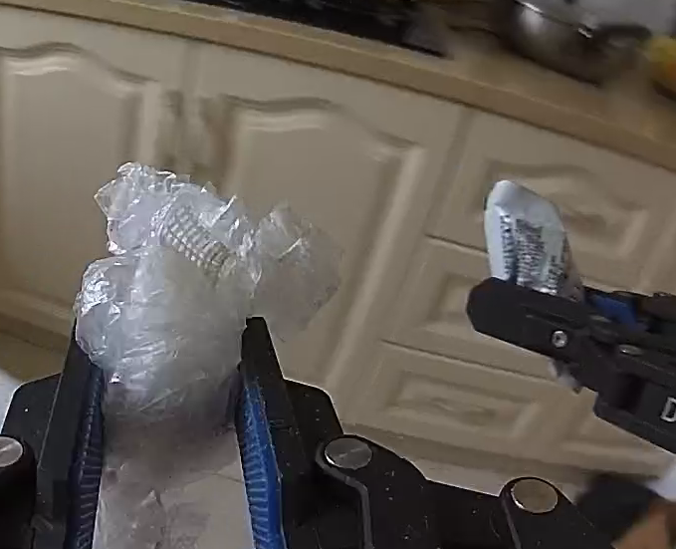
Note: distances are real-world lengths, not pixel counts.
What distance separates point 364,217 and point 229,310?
984 mm

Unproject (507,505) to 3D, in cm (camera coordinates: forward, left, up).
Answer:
(7.8, -2.3, -3.0)

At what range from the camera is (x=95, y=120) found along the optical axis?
1.02 m

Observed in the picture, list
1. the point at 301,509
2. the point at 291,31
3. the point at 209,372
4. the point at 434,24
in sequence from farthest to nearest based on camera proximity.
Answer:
1. the point at 434,24
2. the point at 291,31
3. the point at 209,372
4. the point at 301,509

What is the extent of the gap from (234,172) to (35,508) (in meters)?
1.02

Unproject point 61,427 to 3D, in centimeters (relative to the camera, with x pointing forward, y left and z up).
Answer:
(8.1, 3.7, -2.2)

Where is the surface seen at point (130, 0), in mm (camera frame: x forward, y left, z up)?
(893, 309, 424)

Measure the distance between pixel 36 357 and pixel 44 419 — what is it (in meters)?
1.34

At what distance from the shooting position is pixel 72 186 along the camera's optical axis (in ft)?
3.60

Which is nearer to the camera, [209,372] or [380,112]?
[209,372]

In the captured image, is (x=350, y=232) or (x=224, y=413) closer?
(x=224, y=413)

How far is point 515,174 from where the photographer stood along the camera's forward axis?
3.348ft

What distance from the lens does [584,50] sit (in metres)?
1.04

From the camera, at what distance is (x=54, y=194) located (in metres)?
1.11

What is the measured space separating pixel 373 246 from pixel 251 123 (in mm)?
302

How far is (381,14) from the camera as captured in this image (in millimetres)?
1051

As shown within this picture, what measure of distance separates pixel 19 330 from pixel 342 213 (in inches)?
30.57

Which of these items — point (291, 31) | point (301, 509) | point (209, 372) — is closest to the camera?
point (301, 509)

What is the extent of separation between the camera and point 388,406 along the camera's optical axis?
1.34 m

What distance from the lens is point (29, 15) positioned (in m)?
0.91

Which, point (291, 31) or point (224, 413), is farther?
point (291, 31)

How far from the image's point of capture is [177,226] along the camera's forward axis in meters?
0.13

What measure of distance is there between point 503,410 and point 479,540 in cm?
132.1
